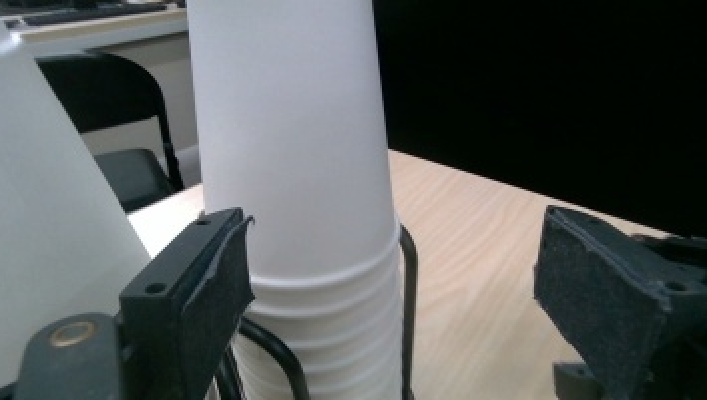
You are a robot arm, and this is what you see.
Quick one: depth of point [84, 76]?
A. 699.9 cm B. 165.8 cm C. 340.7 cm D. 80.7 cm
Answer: D.
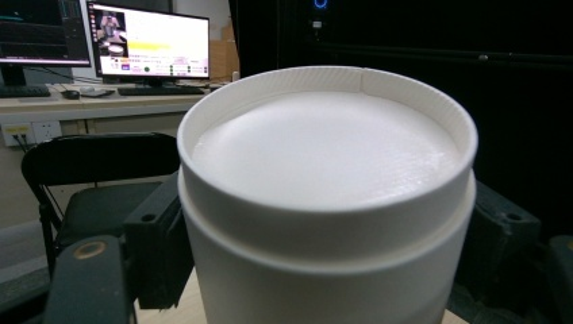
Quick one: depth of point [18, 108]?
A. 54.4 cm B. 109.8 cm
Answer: B.
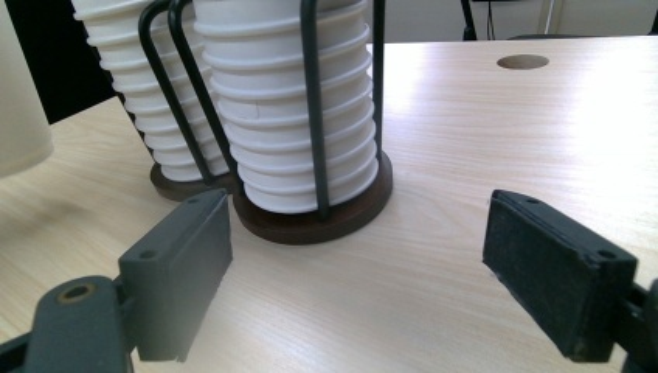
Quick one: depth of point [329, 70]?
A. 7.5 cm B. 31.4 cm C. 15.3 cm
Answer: C.
